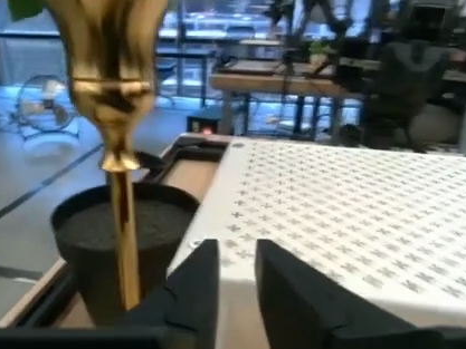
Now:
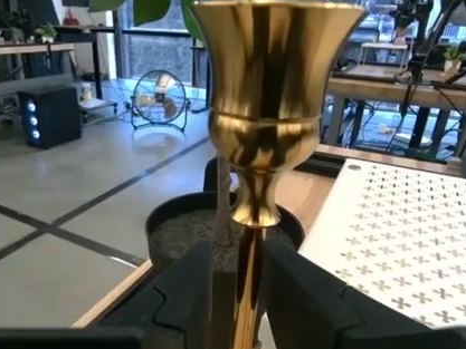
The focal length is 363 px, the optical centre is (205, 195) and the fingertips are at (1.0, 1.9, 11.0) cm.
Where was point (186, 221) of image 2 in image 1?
[92, 215]
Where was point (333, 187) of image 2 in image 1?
[220, 164]
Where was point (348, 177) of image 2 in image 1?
[233, 154]
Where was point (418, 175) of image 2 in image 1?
[290, 146]
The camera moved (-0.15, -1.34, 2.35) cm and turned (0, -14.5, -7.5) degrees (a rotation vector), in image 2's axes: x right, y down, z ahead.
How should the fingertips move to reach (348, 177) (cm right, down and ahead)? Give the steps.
Same point in image 1: (233, 154)
Lens distortion: small
Corrected for the turn = (233, 154) rotated by (0, 14.5, 7.5) degrees = (335, 162)
Parallax in y = 162 - 177 = -15 px
Pixels from centre = 162 - 195 = -33 px
Depth = (focal length * move down - pixels from centre * move ahead) / parallax = (363 * (-1.34) - (-33) * 2.35) / (-15) = (-486.42 - (-77.55)) / (-15) = -408.87 / (-15) = 27.3 cm
Right of the camera = (x - centre x) * depth / focal length = (348 - 205) * 27.3 / 363 = 10.8 cm
Down from the camera = (y - centre y) * depth / focal length = (177 - 195) * 27.3 / 363 = -1.4 cm
Offset = (right, down, depth) - fingertips = (10.8, -1.4, 27.3) - (1.0, 1.9, 11.0) = (9.8, -3.3, 16.3) cm
Is that point where the fingertips would close? no
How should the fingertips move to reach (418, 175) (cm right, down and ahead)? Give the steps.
Same point in image 1: (290, 146)
Lens distortion: small, but there's too little parallax to triangulate reliably
Depth by eye: about 28.1 cm
Right of the camera = (x - centre x) * depth / focal length = (418 - 205) * 28.1 / 363 = 16.5 cm
Down from the camera = (y - centre y) * depth / focal length = (175 - 195) * 28.1 / 363 = -1.5 cm
Offset = (right, down, depth) - fingertips = (16.5, -1.5, 28.1) - (1.0, 1.9, 11.0) = (15.5, -3.4, 17.1) cm
Is that point where the fingertips would close? no
